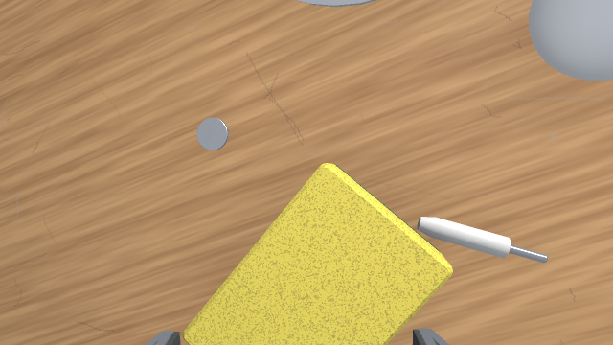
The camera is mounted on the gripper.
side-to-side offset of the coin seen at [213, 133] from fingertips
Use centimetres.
Best guess: 5.0 centimetres to the left.
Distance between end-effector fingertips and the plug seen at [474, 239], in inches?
Estimated at 3.7 inches.
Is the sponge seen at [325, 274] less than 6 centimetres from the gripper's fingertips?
Yes.
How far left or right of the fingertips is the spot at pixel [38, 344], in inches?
6.6 inches to the left, roughly.
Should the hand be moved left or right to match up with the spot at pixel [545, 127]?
Right.
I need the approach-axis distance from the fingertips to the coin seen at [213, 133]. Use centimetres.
I'd say 7.1 centimetres.
